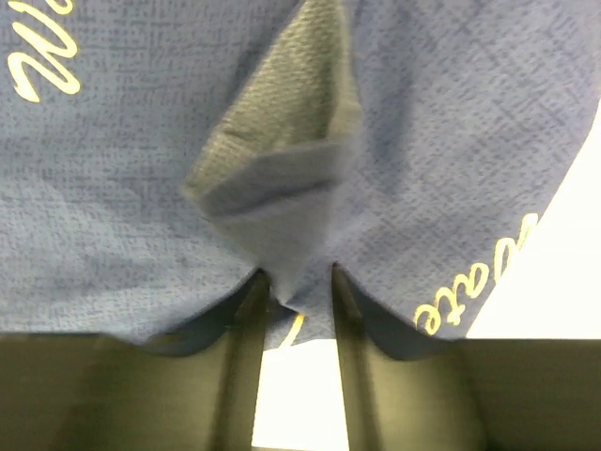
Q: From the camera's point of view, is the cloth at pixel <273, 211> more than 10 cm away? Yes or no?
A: Yes.
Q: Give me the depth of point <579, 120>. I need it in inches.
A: 6
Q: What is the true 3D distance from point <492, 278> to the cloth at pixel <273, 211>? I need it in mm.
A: 122
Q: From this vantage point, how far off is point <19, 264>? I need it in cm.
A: 18
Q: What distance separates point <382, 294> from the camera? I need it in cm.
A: 19
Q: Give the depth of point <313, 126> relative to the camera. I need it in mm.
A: 162
